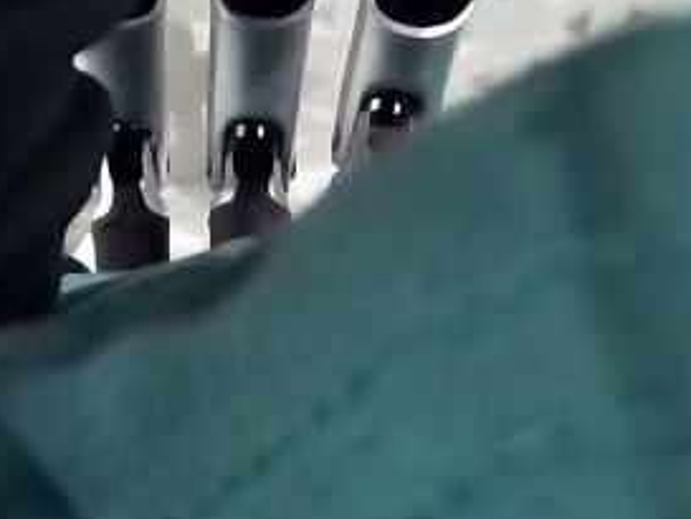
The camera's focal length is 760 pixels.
(1) How far away does the surface at (92, 368) sit from the point where this was shot?
A) 0.049 meters B) 0.081 meters C) 0.030 meters
Solution: B
(2) How far is it from the surface at (646, 84) over to the surface at (269, 282)?
A) 0.047 meters B) 0.025 meters
Solution: A
(3) How far from the camera would you say the surface at (646, 84) is?
A) 0.087 meters B) 0.191 meters
Solution: A
(4) What's the z-distance of the surface at (596, 117) from the camera?
A) 0.334 meters B) 0.168 meters C) 0.043 meters D) 0.085 meters
Solution: D
(5) Is the surface at (1, 87) set back farther from the camera than the surface at (51, 413)?
A) No B) Yes
Solution: A
(6) How far off is the surface at (231, 515) from whoever took this picture?
A) 0.271 meters B) 0.040 meters C) 0.144 meters D) 0.076 meters
Solution: D
(7) Estimate how far from the lens the surface at (269, 282) is.
A) 0.086 meters B) 0.061 meters
Solution: A
